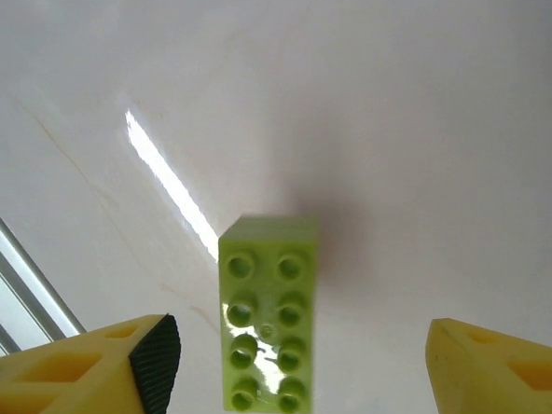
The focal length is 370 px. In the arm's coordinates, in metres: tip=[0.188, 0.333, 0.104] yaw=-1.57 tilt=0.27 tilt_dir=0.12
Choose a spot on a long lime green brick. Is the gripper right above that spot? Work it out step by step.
Long lime green brick: pixel (268, 253)
Where the gripper would land: (304, 287)
Offset right in the image ≈ -0.012 m
Offset up in the image ≈ 0.011 m
Image right, in the arm's axes = (cos(yaw), sin(yaw)) = (cos(-1.57), sin(-1.57)) = (0.001, -1.000)
Image up, in the arm's axes = (-sin(yaw), cos(yaw)) = (1.000, 0.001)
Move = offset right × image right + offset up × image up = -0.012 × (0.001, -1.000) + 0.011 × (1.000, 0.001) = (0.011, 0.012) m
Target = tip + move = (0.188, 0.333) + (0.011, 0.012) = (0.199, 0.345) m
Distance to move = √(0.011² + 0.012²) = 0.016 m
Lined up (within 0.02 m)? 0.016 < 0.02, so yes
